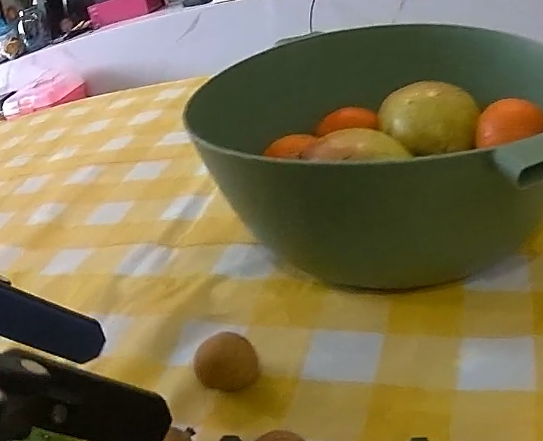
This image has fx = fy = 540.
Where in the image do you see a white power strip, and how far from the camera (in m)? This image doesn't seem to have a white power strip in it.
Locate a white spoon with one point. I don't see a white spoon.
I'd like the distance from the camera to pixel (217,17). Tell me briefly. The depth is 1.723 metres.
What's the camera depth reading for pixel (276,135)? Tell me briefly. The depth is 0.329 metres.
